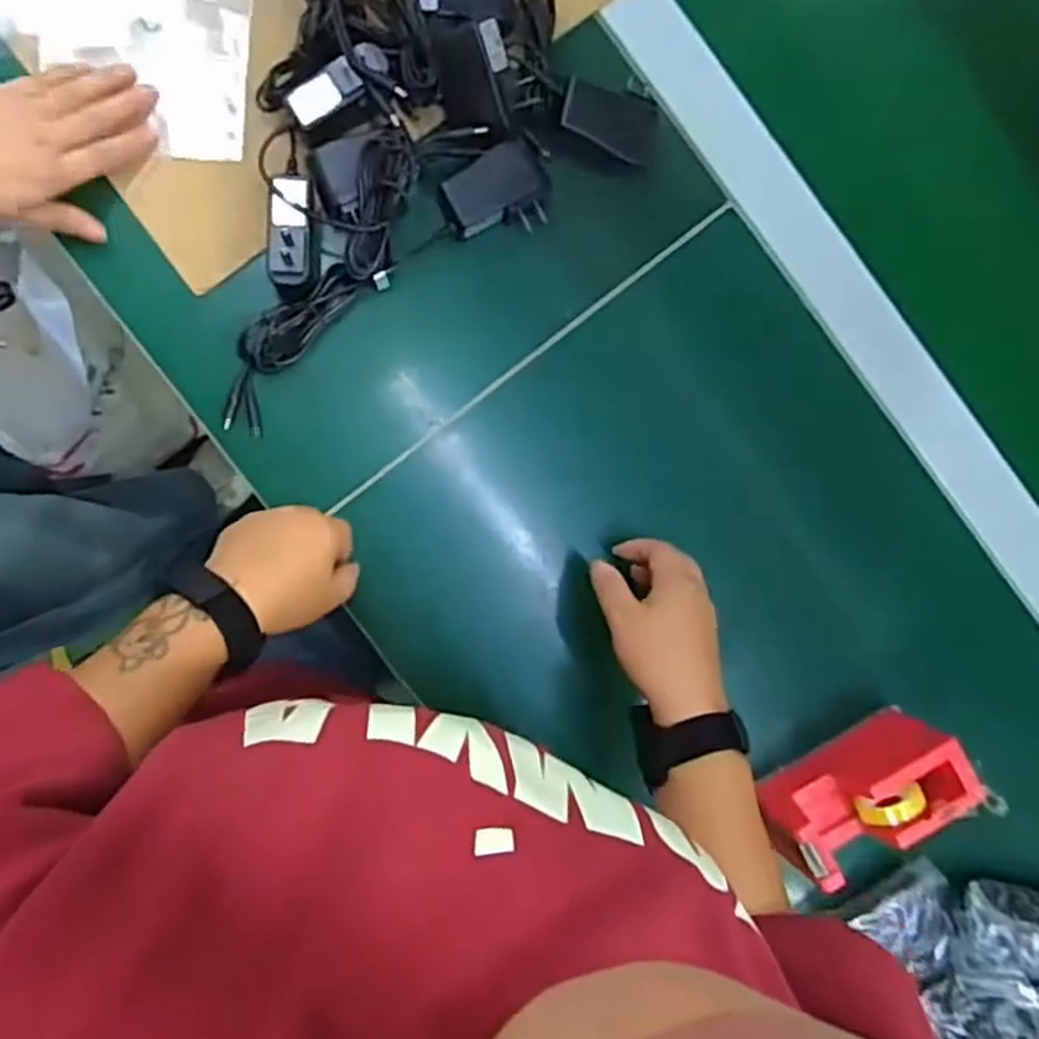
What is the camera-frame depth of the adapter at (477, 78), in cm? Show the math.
Edges: (477, 21), (497, 139)
Actual size parallel to the image plane ≈ 8.0 cm
Size in the image = √((497 − 477)² + (139 − 21)²) = 120 px
Focal length ≈ 840 px
Distance = focal length × actual size ÷ size in the image = 840 × 8.0 ÷ 120 = 56.0 cm
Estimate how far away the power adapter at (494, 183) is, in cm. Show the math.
Edges: (441, 201), (547, 175)
Actual size parallel to the image plane ≈ 7.7 cm
Size in the image = √((547 − 441)² + (201 − 175)²) = 109 px
Distance = focal length × actual size ÷ size in the image = 840 × 7.7 ÷ 109 = 59.3 cm
